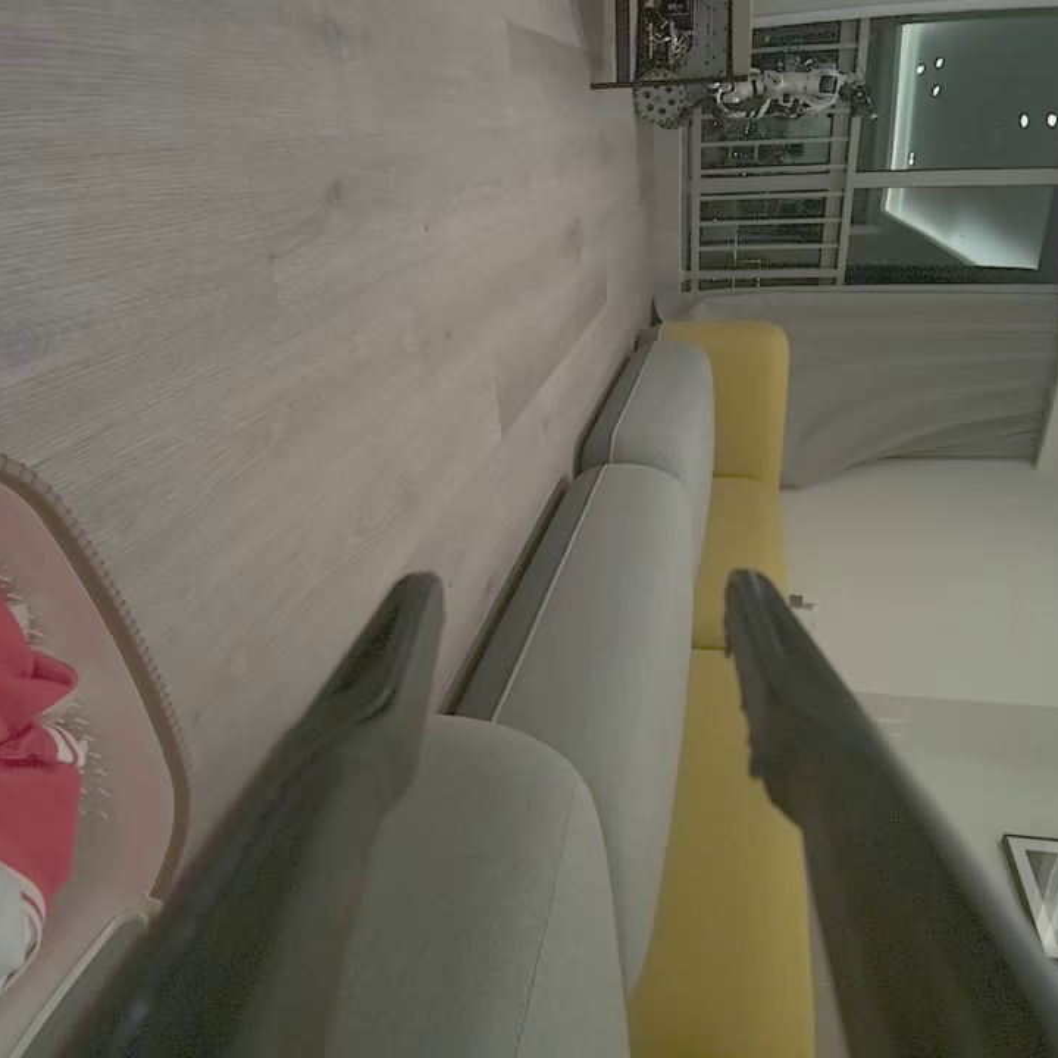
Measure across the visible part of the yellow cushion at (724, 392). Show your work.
Real size ≈ 67.9 cm
Endpoints: (724, 321), (724, 475)
Apparent size = 475 - 321 = 154 px
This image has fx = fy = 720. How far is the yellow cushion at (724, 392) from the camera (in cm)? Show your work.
Distance from the camera = focal length · real size / apparent size = 720 · 67.9 / 154 = 317.5 cm
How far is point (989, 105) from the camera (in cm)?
354.2
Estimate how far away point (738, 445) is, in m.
3.196
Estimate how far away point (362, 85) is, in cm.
88.9
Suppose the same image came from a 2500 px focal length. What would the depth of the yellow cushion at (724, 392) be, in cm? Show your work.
Distance from the camera = focal length · real size / apparent size = 2500 · 67.9 / 154 = 1102.3 cm
